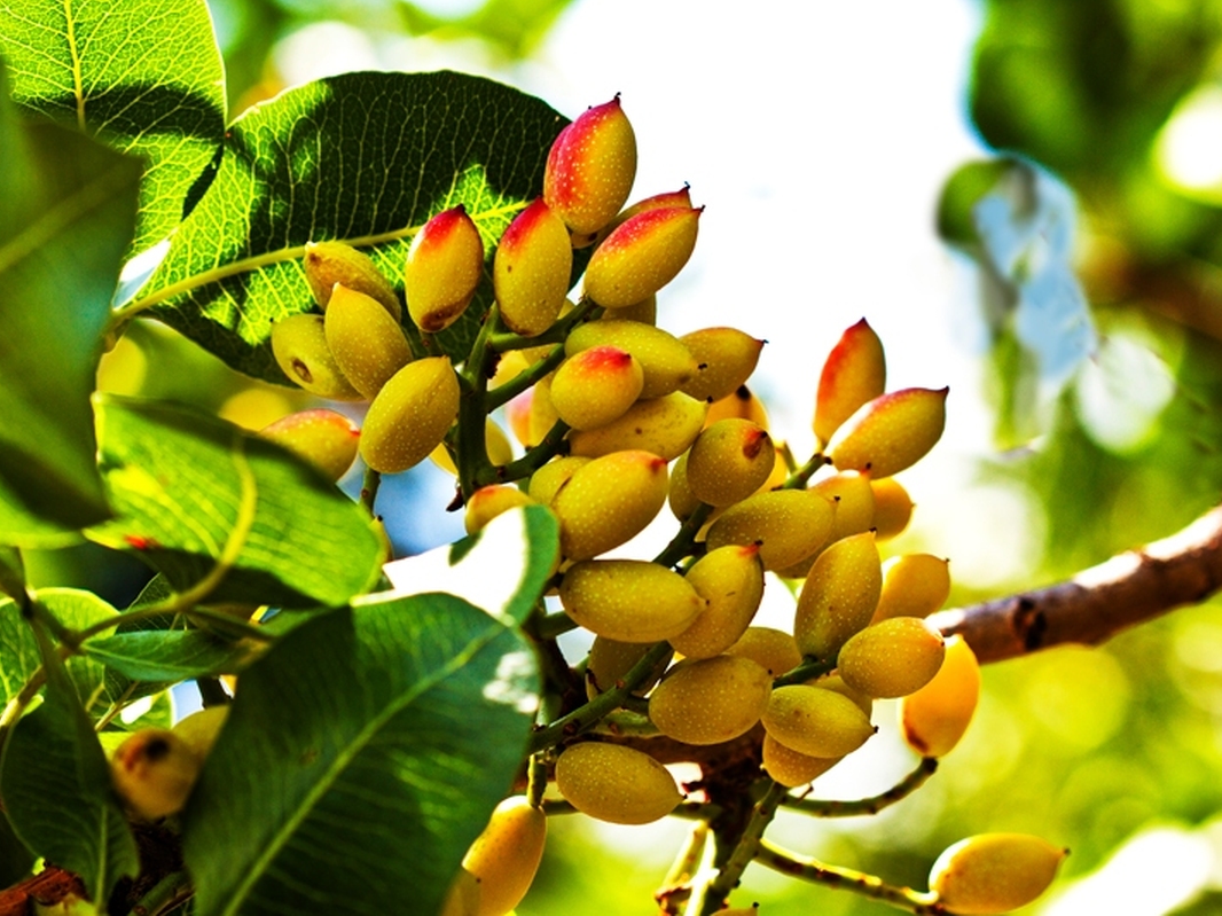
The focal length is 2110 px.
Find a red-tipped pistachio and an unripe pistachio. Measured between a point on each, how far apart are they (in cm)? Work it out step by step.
Red-tipped pistachio: pixel (592, 169), depth ≈ 33.7 cm
Unripe pistachio: pixel (629, 600), depth ≈ 30.2 cm
Gap across the image ≈ 6.7 cm
Depth gap = 33.7 - 30.2 = 3.5 cm
Total distance = √(gap across the image² + depth gap²) = √(6.7² + 3.5²) = 7.6 cm
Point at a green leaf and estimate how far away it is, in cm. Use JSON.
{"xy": [345, 196], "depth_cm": 36.7}
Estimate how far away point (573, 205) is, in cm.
34.1
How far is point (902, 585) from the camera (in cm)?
35.7
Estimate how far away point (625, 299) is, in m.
0.337
